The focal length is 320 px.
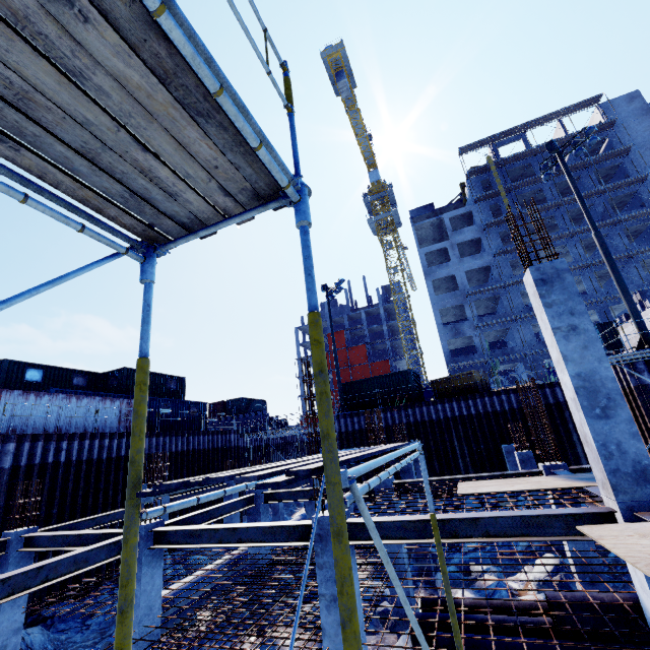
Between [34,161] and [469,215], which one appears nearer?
[34,161]

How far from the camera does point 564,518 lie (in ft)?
17.1

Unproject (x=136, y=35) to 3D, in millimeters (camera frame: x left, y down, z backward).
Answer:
(853, -1312, -1471)

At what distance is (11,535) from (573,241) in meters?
47.8

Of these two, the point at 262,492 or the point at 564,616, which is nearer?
the point at 564,616

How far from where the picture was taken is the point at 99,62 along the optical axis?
1.55 meters

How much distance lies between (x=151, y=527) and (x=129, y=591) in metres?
7.36

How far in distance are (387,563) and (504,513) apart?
15.0 ft

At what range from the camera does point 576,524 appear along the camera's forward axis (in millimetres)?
5141

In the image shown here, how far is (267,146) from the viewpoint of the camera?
2.03m

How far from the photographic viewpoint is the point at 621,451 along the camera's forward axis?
4973mm

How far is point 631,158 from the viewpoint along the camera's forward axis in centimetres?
3616

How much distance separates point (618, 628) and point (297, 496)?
8747 mm

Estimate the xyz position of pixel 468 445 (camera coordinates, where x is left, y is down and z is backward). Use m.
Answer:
(-9.29, 7.78, -21.00)

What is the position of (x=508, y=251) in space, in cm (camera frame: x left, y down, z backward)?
(-2128, -855, -3772)

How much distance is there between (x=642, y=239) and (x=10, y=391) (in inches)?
2260

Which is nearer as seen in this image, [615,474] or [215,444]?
[615,474]

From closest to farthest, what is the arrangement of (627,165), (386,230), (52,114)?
(52,114) → (627,165) → (386,230)

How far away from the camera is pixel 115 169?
2.11 m

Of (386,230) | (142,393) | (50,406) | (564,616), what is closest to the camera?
(142,393)

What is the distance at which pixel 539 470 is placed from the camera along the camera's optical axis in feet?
30.7

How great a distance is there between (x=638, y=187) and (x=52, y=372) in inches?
2250

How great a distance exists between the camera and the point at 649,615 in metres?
4.69
